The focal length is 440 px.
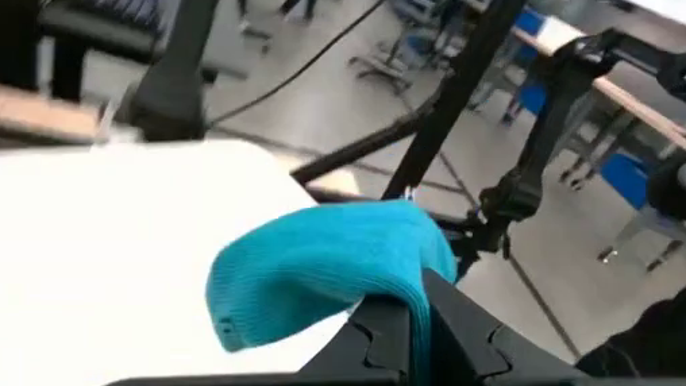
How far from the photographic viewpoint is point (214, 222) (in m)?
0.407

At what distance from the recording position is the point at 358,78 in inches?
161.29

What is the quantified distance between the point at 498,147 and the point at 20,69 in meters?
4.032

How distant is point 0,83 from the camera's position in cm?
82.2

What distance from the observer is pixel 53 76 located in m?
0.848

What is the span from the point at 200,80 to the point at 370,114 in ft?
10.080

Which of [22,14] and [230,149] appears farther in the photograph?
[22,14]

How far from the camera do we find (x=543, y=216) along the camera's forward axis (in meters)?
3.369

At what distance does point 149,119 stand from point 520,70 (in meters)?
4.858

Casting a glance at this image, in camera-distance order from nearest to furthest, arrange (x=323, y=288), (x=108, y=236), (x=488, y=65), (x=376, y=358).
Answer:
1. (x=376, y=358)
2. (x=323, y=288)
3. (x=108, y=236)
4. (x=488, y=65)

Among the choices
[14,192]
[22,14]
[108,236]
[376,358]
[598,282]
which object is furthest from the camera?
[598,282]

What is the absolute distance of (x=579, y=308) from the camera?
8.149 feet

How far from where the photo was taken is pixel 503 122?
4.961 m

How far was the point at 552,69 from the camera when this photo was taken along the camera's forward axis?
70.9cm

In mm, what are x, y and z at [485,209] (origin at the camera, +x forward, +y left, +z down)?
(843, -280, 33)

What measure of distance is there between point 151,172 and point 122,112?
0.404 metres

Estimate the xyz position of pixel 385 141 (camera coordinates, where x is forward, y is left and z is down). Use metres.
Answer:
(0.641, -0.063, -0.076)

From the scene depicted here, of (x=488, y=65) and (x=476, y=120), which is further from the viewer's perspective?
(x=476, y=120)

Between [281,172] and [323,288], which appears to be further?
[281,172]

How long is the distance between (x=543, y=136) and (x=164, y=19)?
739 millimetres

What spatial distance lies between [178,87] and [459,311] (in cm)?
55.5

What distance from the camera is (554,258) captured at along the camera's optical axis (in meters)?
2.888

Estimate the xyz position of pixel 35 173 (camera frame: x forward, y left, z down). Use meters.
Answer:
(0.275, 0.186, -0.012)
